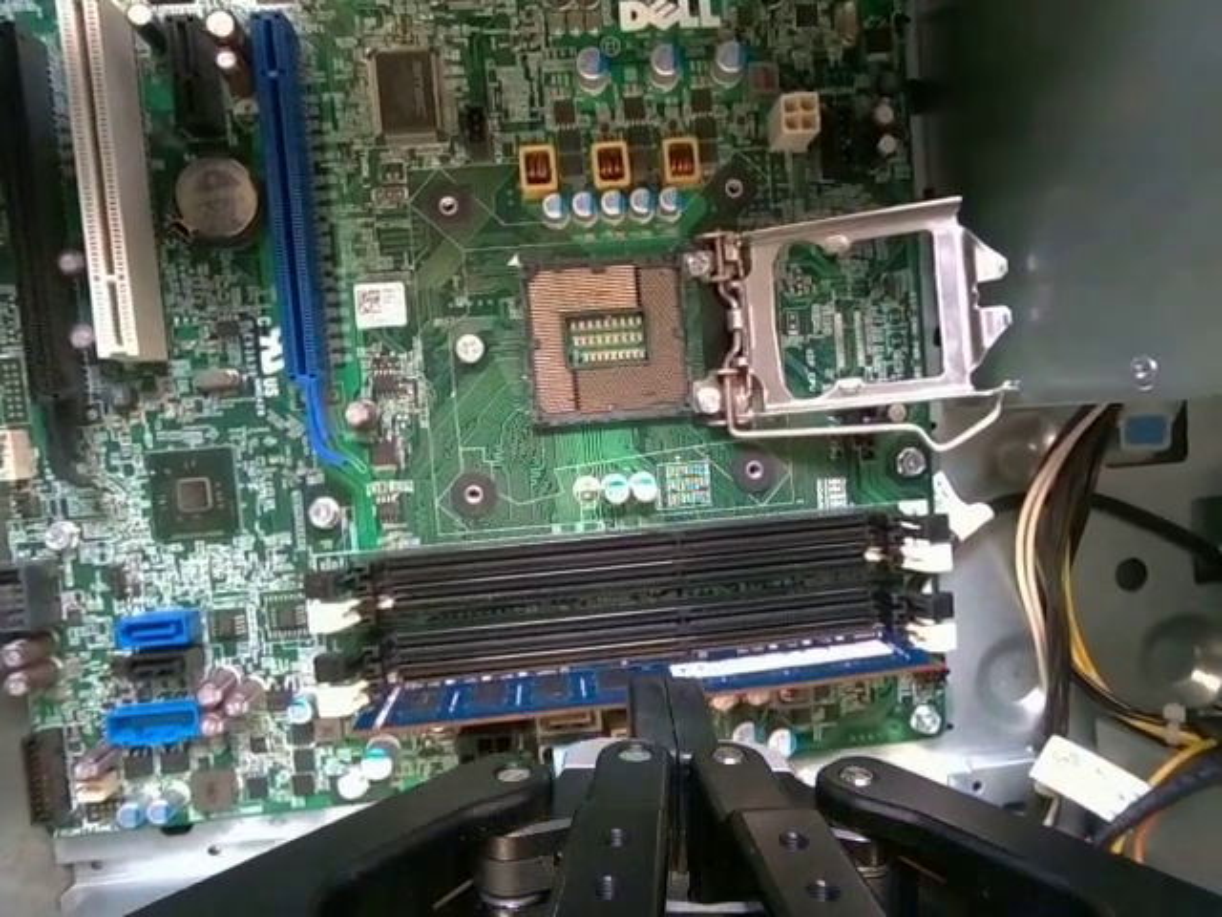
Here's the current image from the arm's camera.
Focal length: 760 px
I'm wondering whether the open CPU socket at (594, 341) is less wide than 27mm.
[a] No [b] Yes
a
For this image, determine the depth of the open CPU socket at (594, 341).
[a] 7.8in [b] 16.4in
a
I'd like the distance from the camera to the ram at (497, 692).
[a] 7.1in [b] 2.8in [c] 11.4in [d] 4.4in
a
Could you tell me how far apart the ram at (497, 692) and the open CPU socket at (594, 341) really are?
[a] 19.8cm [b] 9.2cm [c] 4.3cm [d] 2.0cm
b
